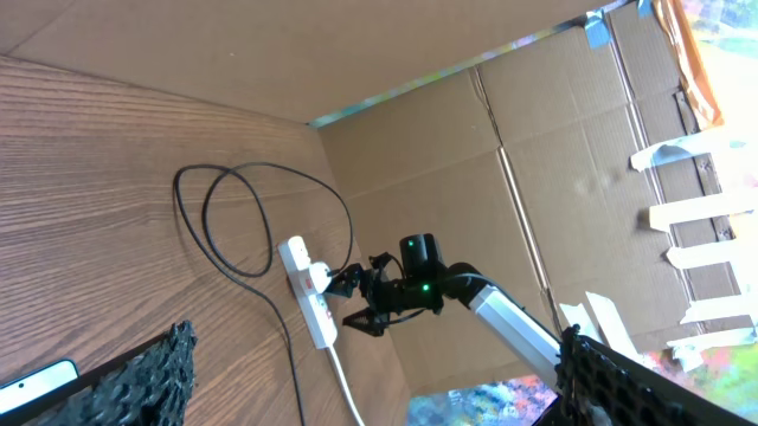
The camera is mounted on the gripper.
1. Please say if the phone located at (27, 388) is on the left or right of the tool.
The phone located at (27, 388) lies to the gripper's left.
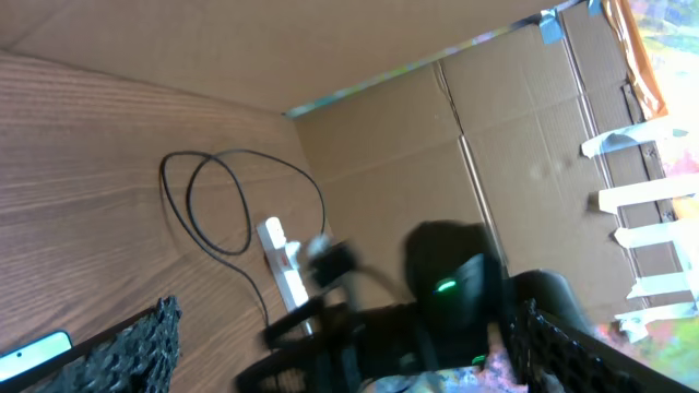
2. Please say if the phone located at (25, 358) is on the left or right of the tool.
The phone located at (25, 358) lies to the gripper's left.
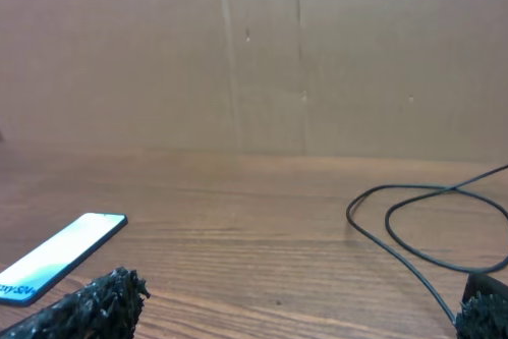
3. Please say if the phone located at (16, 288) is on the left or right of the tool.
The phone located at (16, 288) lies to the gripper's left.
